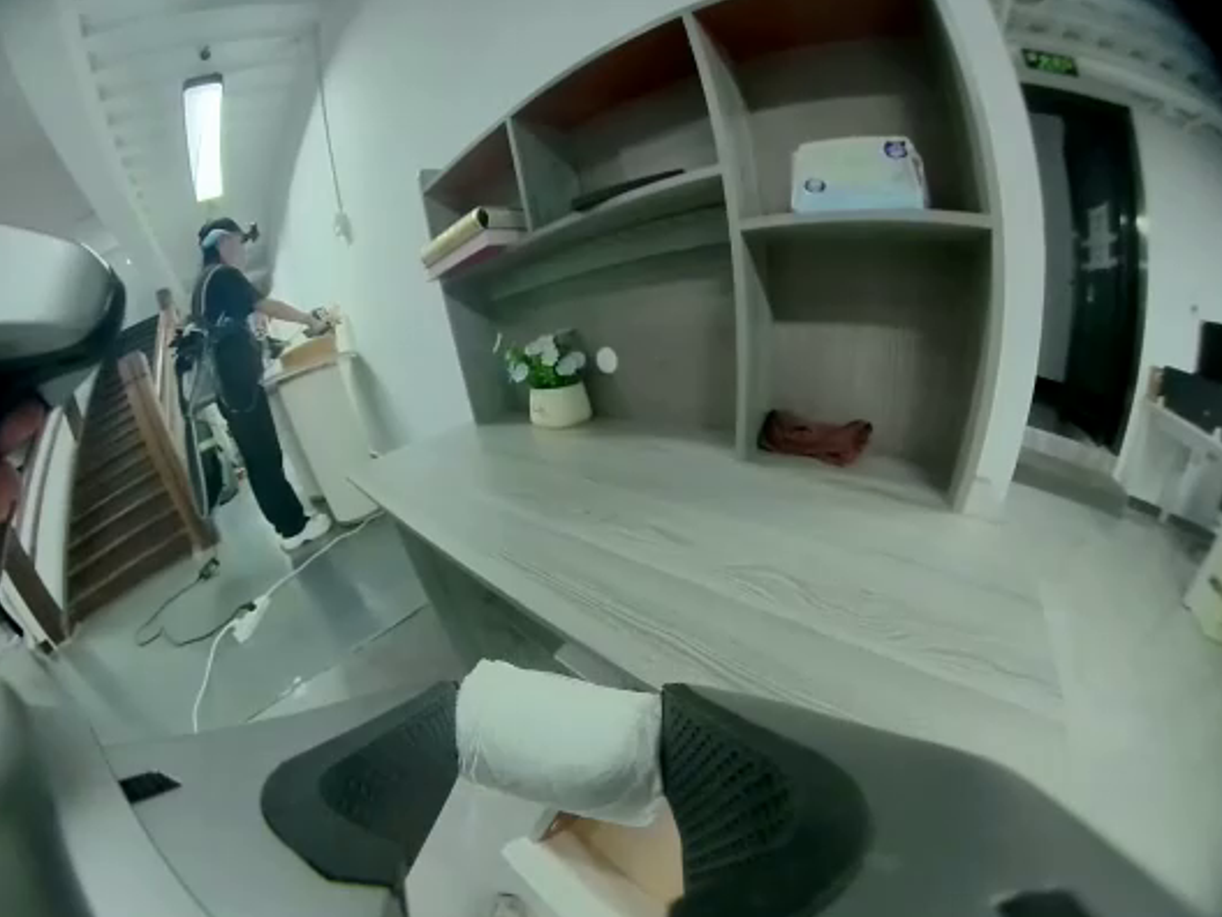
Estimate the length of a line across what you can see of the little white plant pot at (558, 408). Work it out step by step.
Real size ≈ 10.9 cm
Edge pixels: (532, 411), (589, 402)
Size in pixels = √((589 - 532)² + (411 - 402)²) = 58 px
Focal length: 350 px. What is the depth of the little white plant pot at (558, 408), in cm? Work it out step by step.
Depth = focal length · real size / size in pixels = 350 · 10.9 / 58 = 65.8 cm
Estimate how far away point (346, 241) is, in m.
1.09
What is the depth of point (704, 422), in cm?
52.3
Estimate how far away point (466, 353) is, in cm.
71.7
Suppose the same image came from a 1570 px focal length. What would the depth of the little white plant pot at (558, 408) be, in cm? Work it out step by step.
Depth = focal length · real size / size in pixels = 1570 · 10.9 / 58 = 295.1 cm
